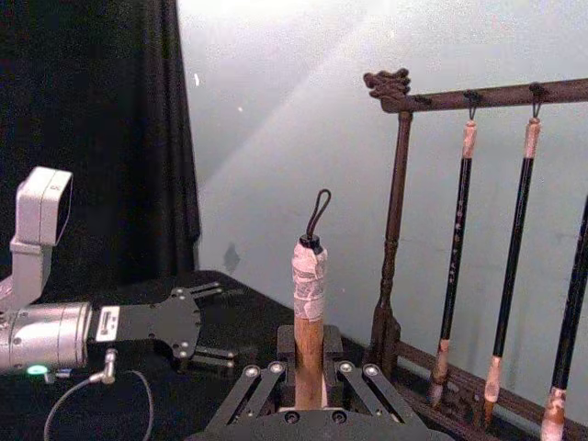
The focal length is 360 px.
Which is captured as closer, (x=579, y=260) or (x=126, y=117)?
(x=579, y=260)

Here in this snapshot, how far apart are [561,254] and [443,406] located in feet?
0.623

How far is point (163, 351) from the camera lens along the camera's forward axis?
1.076 ft

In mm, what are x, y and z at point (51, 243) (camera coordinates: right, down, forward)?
(-163, 16, 243)

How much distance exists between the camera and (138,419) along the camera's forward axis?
39.6 centimetres

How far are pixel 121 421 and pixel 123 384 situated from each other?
63 mm

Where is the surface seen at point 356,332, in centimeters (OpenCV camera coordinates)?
(10.1, 17.5, 56.8)

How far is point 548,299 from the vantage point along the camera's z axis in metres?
0.367

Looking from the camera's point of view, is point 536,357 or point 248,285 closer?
point 536,357

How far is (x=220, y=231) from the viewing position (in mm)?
859

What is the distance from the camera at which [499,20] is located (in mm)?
368

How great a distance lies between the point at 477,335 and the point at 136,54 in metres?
0.881

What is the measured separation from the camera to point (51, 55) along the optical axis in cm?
72.8

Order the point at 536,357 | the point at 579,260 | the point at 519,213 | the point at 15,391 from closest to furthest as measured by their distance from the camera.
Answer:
1. the point at 579,260
2. the point at 519,213
3. the point at 536,357
4. the point at 15,391

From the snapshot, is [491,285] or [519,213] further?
[491,285]

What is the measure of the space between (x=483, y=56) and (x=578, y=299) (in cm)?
27.2

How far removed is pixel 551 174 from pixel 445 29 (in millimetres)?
199

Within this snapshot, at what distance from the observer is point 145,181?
34.76 inches

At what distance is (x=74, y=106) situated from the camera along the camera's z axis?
2.511ft

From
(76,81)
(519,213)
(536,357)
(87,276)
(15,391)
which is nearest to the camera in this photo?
(519,213)

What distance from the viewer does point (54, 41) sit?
72.9cm

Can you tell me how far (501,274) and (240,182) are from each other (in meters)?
0.523

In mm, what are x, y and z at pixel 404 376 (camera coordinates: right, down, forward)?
(153, 211, 489)
